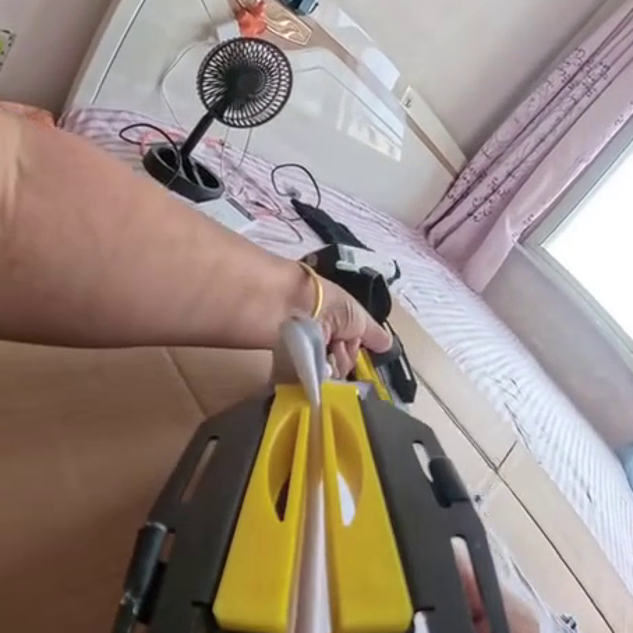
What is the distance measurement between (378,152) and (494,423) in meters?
1.614

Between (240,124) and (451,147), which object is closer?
(240,124)

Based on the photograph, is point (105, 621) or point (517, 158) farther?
point (517, 158)

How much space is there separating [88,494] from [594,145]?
3.322 m

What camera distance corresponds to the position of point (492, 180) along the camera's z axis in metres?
2.688

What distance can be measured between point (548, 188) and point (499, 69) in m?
0.910

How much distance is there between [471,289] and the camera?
279.8cm

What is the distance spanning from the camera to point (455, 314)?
1.832 metres

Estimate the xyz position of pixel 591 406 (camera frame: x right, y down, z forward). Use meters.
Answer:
(2.048, 0.582, 2.425)

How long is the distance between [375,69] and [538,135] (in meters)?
1.572

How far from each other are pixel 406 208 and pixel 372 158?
2.171 ft

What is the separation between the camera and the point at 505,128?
2628mm

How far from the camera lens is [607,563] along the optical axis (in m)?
0.782

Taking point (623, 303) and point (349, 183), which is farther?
point (623, 303)

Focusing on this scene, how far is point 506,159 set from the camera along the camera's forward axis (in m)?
2.620

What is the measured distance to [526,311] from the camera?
2.718 metres

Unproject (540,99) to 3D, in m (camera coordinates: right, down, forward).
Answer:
(1.647, -1.692, 2.477)

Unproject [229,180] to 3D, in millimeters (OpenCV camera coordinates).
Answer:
(-266, -428, 1181)

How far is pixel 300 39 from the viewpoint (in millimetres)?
1298

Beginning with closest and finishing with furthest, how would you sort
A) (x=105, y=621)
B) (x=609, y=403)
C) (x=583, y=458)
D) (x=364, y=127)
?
1. (x=105, y=621)
2. (x=583, y=458)
3. (x=364, y=127)
4. (x=609, y=403)

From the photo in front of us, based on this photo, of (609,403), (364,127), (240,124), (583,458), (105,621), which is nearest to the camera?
(105,621)

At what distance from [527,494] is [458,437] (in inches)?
9.85

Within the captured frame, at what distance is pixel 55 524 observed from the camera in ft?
0.766
